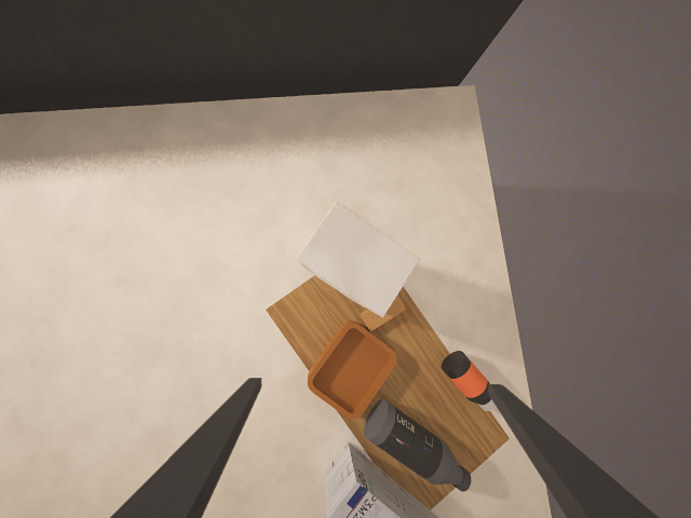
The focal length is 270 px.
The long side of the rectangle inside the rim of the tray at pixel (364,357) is 108 mm.
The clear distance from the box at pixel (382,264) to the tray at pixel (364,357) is 33 mm.
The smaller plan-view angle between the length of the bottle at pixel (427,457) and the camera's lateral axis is 36°.
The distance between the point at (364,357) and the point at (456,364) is 145 mm.
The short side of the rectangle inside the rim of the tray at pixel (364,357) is 87 mm.
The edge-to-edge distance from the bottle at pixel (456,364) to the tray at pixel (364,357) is 79 mm.
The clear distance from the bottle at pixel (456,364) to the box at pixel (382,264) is 183 mm.
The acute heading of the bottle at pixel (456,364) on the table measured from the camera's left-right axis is 49°.
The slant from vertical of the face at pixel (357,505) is 90°.
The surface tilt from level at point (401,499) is 90°.
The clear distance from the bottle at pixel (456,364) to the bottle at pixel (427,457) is 75 mm.
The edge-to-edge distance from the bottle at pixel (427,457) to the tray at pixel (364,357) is 18 mm.
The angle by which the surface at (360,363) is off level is 0°.
